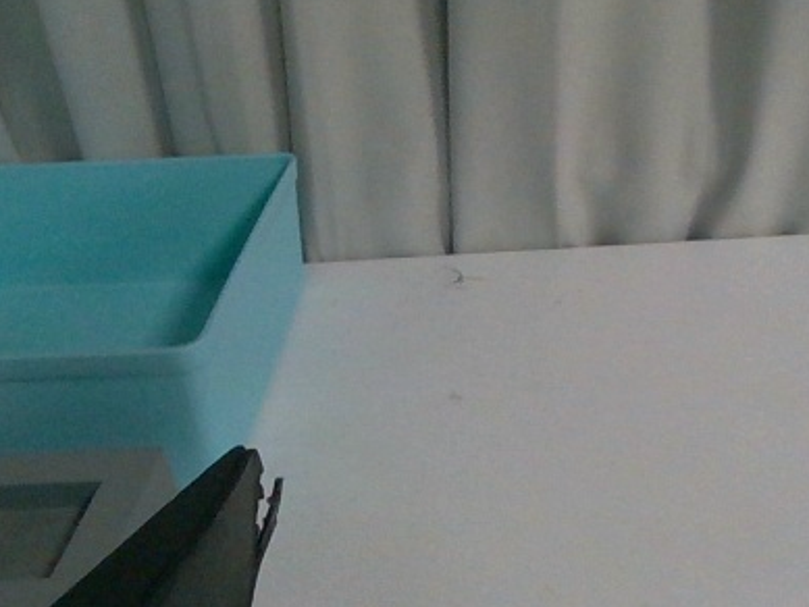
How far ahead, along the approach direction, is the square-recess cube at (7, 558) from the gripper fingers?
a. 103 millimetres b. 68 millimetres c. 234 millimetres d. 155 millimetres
d.
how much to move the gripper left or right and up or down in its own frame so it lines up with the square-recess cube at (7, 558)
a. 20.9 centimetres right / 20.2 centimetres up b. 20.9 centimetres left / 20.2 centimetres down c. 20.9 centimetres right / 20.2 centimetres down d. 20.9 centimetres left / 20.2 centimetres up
b.
